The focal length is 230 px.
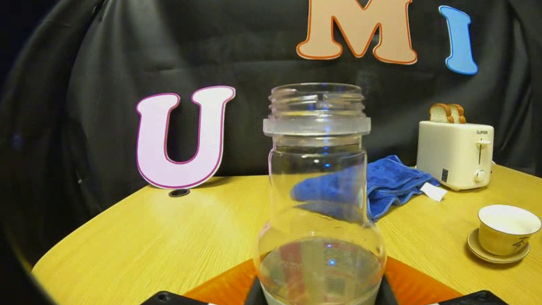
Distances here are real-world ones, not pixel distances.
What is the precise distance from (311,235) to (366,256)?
2.8cm

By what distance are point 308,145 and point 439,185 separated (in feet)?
2.058

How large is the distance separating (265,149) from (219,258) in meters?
0.490

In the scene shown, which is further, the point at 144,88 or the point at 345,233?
the point at 144,88

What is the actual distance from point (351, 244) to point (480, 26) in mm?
1170

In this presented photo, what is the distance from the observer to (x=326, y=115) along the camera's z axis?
81mm

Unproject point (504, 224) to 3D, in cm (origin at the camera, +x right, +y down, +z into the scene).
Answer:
(29.5, 10.9, 15.5)

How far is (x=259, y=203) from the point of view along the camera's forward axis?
20.67 inches

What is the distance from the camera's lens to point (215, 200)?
56.7 cm

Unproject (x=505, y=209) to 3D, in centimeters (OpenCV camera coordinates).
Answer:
(31.7, 9.1, 17.0)

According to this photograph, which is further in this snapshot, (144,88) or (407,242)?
(144,88)

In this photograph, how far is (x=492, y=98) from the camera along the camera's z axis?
0.583m

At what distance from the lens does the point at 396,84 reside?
25.29 inches

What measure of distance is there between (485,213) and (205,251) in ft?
1.405

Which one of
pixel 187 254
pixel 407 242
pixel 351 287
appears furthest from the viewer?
pixel 187 254

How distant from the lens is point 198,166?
69.9 centimetres

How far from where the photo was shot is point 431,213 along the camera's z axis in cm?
34.4

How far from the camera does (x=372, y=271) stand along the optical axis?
8.0cm

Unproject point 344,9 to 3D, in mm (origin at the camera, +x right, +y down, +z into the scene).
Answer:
(196, -520, 548)

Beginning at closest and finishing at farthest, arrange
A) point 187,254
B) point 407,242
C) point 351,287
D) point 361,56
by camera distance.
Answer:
point 351,287
point 407,242
point 187,254
point 361,56

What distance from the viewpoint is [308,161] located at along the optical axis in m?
0.082

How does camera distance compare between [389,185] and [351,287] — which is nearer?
[351,287]

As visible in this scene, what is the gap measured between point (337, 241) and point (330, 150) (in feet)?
0.140
